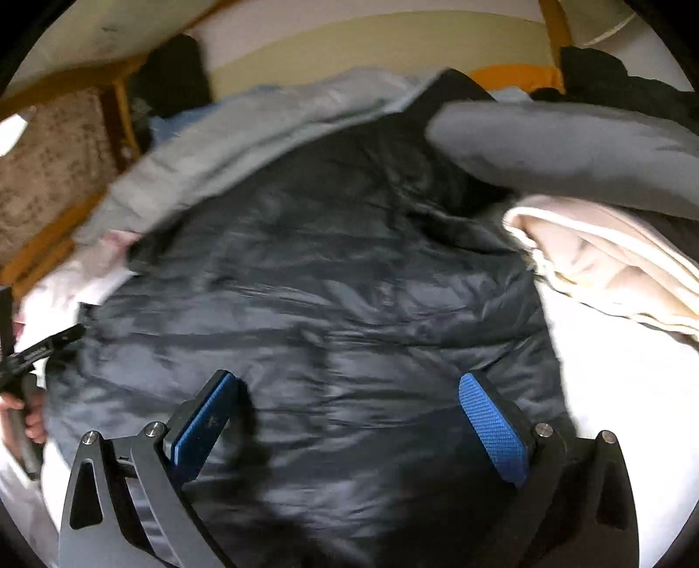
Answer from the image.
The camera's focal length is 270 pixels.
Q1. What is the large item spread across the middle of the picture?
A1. A black padded garment

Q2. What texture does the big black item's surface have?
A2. Wrinkled, with quilted lines

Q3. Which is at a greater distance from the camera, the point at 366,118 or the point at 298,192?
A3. The point at 366,118

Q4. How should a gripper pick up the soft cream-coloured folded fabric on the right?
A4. Pinch a fold of the fabric gently and lift it slowly so it doesn't slip.

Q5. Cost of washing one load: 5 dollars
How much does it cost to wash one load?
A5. Washing one load costs 5 dollars.

